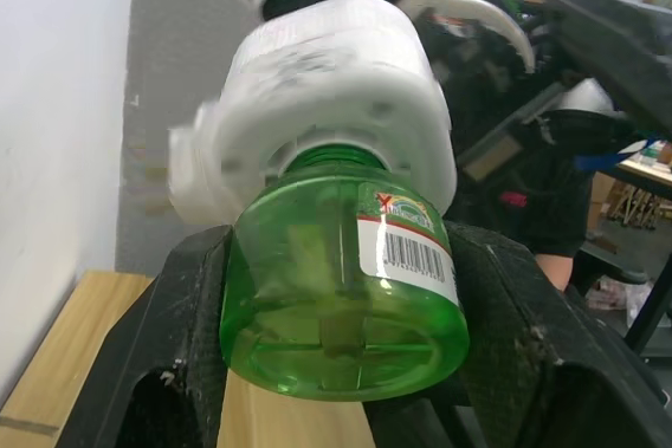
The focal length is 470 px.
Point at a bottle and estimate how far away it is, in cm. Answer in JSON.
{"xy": [338, 289], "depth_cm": 6.7}
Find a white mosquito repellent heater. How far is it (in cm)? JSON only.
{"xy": [331, 76], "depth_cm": 9.1}
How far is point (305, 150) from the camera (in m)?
0.098
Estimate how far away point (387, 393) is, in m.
0.086
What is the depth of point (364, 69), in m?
0.090
